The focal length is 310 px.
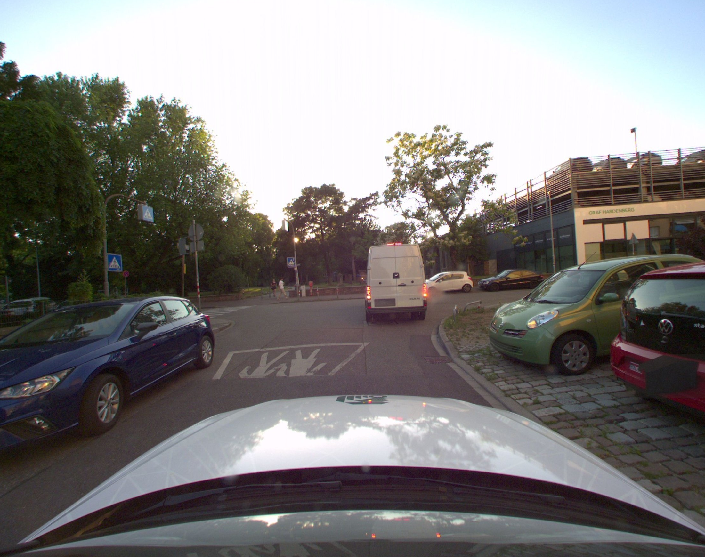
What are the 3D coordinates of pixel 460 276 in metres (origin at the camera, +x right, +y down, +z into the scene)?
(7.77, -0.17, 22.13)

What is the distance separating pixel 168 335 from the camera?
474cm

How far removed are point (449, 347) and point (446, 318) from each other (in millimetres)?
3384

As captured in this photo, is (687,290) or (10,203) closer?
(687,290)

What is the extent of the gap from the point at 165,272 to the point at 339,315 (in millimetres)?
22206

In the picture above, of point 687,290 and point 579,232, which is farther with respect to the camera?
point 579,232

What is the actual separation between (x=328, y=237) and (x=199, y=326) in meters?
37.9

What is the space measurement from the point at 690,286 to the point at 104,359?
5758 millimetres

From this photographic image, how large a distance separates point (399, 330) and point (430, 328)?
97 cm

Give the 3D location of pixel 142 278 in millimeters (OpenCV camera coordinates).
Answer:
(-21671, -39, 32467)

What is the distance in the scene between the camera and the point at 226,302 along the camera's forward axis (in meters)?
26.2

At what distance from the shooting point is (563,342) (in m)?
4.34

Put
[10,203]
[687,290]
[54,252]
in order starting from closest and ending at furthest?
[687,290]
[10,203]
[54,252]

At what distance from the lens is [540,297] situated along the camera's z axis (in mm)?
5286

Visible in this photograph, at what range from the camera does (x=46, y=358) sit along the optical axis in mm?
3130

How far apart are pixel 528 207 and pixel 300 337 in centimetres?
3087

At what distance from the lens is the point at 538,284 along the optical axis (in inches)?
229

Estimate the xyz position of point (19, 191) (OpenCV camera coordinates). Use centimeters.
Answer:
(-678, -175, 642)

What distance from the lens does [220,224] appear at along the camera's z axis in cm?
2984

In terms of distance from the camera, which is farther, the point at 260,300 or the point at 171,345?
the point at 260,300

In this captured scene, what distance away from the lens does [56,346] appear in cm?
347

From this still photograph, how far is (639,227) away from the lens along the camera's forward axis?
24.1m

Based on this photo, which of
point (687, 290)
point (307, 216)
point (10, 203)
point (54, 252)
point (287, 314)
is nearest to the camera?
point (687, 290)
